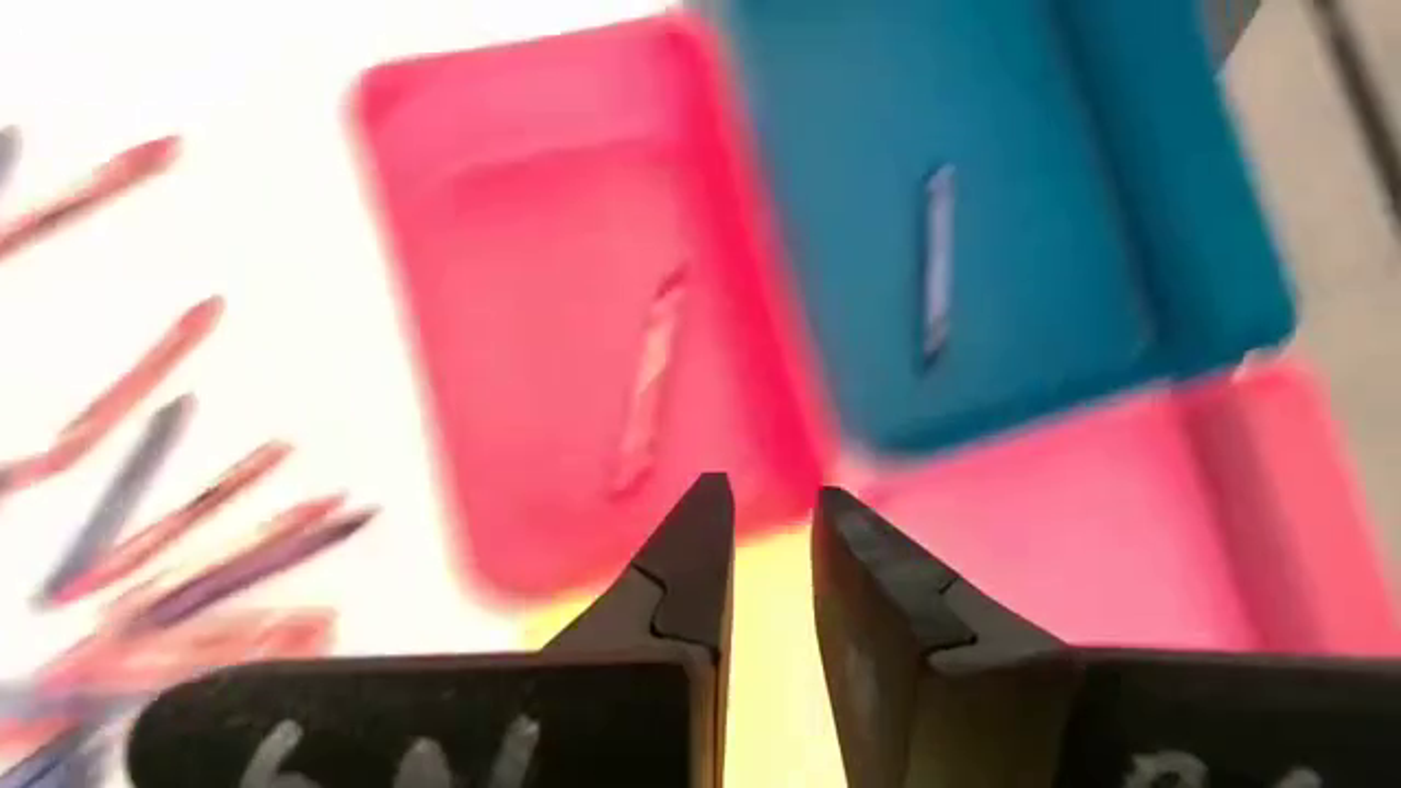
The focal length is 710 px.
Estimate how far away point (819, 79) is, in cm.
33.2
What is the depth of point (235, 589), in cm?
27.6
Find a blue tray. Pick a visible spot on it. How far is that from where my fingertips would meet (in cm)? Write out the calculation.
Where the fingertips would meet: pixel (778, 518), depth ≈ 10.9 cm
Blue tray: pixel (1121, 292), depth ≈ 34.8 cm
Ahead = object depth - fingertip depth = 34.8 - 10.9 = 23.9 cm
Right of the fingertips ≈ 19.3 cm
Down from the fingertips ≈ -7.0 cm
Total distance = √(ahead² + right² + down²) = √(23.9² + 19.3² + (-7.0)²) = 31.5 cm
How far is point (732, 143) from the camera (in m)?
0.284
